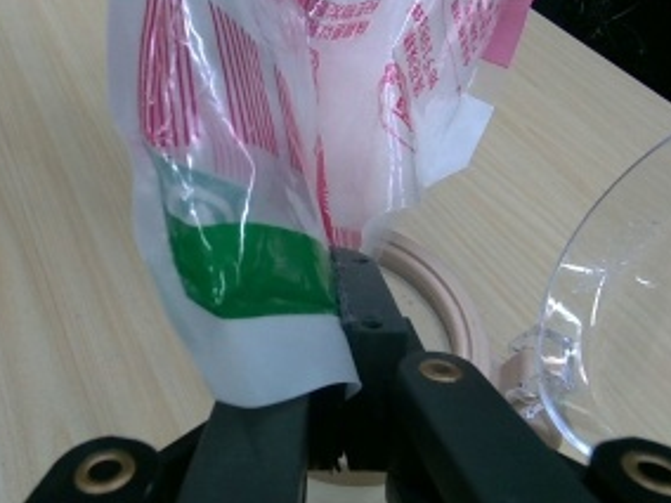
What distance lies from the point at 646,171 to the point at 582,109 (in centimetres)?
34.7

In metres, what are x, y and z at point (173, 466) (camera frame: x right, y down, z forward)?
(-0.021, 0.027, 0.063)

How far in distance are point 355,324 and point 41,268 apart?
0.205m

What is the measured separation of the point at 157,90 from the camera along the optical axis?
0.072m

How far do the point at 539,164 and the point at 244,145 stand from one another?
0.343 m

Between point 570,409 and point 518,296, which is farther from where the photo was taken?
point 518,296

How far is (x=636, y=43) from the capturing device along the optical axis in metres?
1.771

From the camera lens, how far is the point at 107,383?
0.207m

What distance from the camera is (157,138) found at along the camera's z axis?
72mm

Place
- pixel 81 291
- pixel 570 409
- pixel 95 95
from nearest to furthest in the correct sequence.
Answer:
pixel 570 409 < pixel 81 291 < pixel 95 95

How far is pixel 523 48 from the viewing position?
1.609 ft

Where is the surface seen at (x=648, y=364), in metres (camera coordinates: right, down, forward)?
(0.162, 0.059, 0.285)

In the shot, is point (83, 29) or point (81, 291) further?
point (83, 29)

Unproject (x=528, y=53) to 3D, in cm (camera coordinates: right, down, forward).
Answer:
(17.2, -17.9, 48.6)

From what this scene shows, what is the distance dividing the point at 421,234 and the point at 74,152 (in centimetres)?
20.9

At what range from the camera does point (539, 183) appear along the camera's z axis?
365mm

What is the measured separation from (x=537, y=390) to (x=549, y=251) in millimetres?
207

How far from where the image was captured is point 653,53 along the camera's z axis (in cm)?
168.9

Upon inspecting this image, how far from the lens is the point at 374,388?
0.083 metres

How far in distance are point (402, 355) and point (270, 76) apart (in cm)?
5.0

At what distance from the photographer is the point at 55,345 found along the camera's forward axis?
21.1 cm

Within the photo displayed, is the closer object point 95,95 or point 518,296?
point 518,296

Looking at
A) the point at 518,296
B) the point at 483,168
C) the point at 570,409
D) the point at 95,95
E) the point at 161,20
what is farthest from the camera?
the point at 483,168
